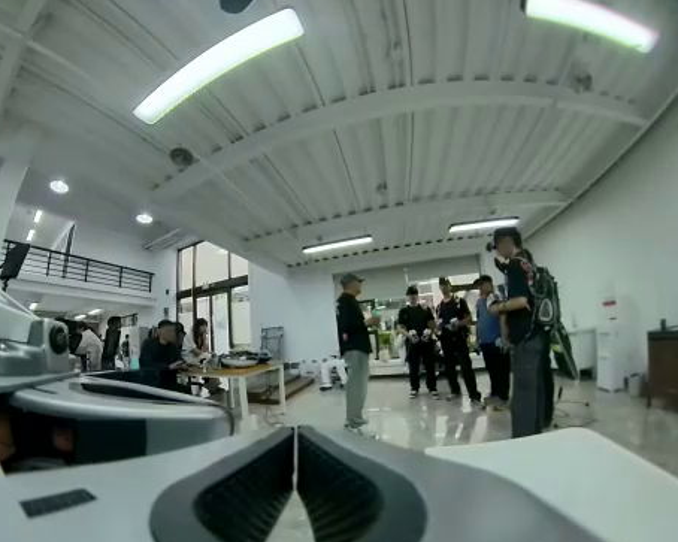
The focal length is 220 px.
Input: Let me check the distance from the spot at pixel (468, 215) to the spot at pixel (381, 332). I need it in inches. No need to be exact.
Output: 116
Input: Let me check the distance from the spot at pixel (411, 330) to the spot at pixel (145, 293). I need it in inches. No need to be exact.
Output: 302
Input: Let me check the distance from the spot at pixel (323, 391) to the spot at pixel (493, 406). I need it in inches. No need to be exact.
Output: 108
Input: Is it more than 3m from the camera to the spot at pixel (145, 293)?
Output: Yes.
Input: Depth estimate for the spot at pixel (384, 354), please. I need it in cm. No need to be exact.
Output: 497
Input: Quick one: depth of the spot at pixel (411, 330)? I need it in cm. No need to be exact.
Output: 318
